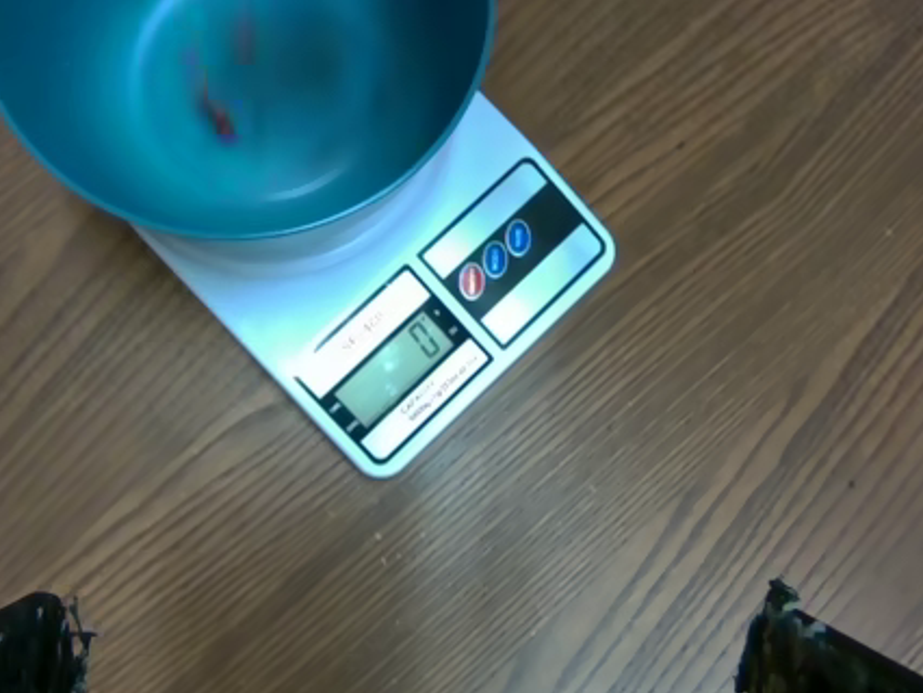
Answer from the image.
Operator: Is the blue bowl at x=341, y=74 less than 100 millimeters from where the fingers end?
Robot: No
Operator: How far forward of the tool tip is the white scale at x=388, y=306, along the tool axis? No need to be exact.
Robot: About 8 inches, forward only.
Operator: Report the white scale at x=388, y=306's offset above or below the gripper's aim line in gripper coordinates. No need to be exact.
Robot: Move the gripper 1 inch down.
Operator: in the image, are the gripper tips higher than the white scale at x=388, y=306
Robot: No.
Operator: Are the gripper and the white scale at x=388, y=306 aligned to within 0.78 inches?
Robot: No
